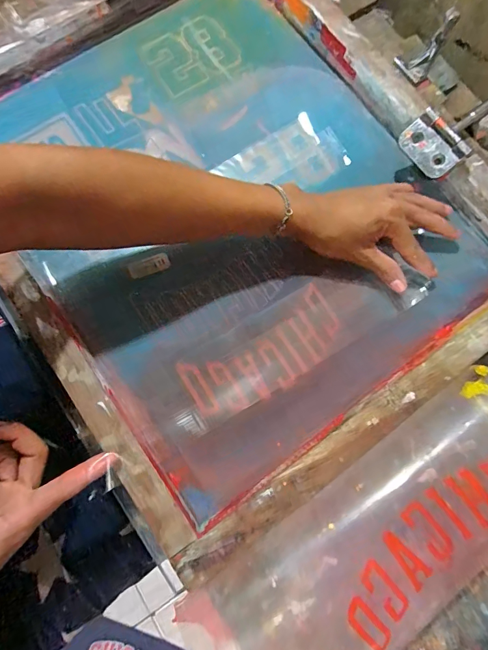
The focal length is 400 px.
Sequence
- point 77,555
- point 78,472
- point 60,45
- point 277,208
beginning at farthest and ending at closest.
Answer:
point 60,45
point 77,555
point 277,208
point 78,472

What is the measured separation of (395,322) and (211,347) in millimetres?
184

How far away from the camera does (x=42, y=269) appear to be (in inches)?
15.15

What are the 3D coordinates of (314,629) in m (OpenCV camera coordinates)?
(0.058, 0.257, 0.347)

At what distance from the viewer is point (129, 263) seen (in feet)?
1.30

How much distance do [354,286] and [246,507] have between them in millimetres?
234

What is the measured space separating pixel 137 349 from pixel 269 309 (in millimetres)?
133

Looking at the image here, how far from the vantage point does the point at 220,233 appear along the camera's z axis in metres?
0.34

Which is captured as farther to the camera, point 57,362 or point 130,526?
point 130,526

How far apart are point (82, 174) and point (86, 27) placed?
30.2 centimetres

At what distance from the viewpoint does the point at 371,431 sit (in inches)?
13.73

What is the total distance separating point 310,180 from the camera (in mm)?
436

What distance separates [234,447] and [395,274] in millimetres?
223

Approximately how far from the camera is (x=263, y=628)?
34.6cm

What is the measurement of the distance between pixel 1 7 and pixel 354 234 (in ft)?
1.65

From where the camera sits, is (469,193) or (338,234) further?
(469,193)

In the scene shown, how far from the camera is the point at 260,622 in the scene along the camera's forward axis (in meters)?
0.35

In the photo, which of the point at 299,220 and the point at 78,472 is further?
the point at 299,220

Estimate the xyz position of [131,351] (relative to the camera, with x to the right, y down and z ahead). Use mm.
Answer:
(-108, 23, 370)

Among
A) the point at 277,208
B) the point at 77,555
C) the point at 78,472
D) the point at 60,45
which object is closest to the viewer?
the point at 78,472

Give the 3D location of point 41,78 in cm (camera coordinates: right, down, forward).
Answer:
(-23.4, -28.4, 43.6)

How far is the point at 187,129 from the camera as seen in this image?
441mm

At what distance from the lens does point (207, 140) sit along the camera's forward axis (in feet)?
1.46
